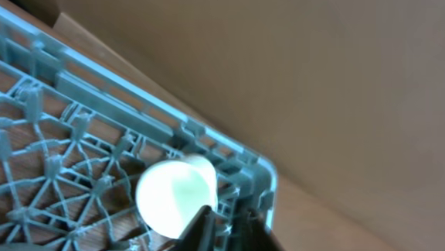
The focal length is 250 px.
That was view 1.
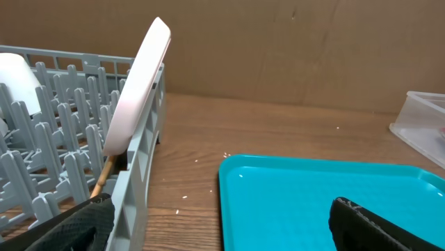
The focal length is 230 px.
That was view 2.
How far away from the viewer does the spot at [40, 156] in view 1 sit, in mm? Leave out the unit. 308
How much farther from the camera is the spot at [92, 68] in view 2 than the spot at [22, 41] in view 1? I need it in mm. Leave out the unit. 169
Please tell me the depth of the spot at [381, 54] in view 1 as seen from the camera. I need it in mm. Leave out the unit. 275
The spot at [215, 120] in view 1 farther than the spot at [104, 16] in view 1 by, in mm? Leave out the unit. 89
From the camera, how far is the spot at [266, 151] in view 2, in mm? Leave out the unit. 433
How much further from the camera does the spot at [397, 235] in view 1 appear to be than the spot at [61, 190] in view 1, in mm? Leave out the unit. 317
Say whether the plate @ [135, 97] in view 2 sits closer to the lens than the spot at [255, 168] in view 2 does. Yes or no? Yes
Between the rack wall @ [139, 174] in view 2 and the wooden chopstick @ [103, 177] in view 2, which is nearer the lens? rack wall
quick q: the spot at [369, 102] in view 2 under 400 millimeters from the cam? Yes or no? No
